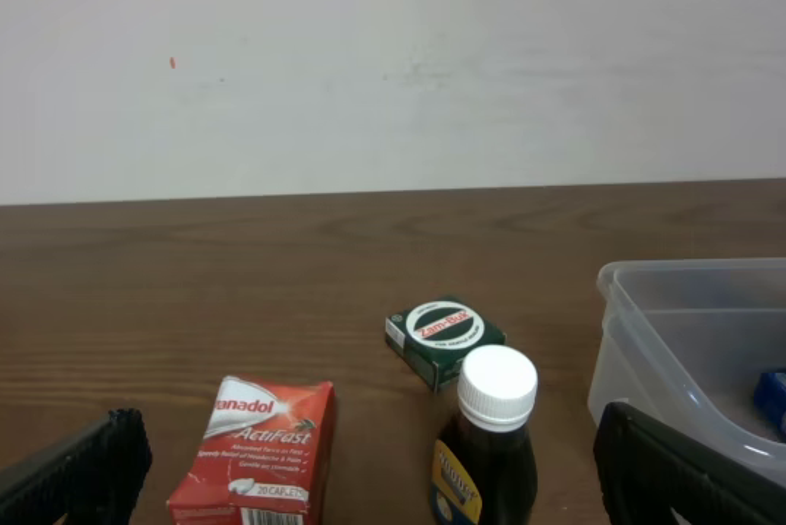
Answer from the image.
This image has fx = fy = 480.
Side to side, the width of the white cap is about one inch.
